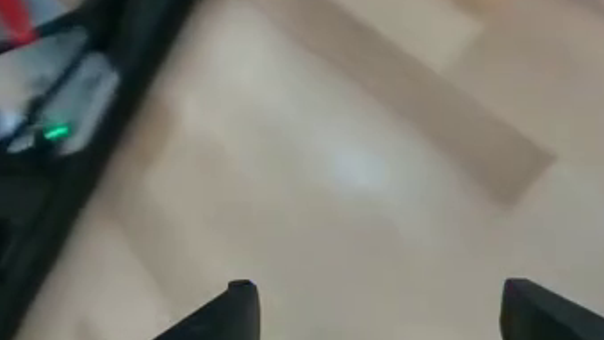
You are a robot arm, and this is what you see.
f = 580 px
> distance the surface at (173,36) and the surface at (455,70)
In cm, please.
16.8 cm
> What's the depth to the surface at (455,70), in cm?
21.4 cm
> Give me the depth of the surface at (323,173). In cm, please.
24.4 cm
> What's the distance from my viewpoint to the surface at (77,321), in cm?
33.9 cm
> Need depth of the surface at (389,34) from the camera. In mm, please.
236 mm
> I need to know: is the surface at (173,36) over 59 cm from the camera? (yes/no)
no
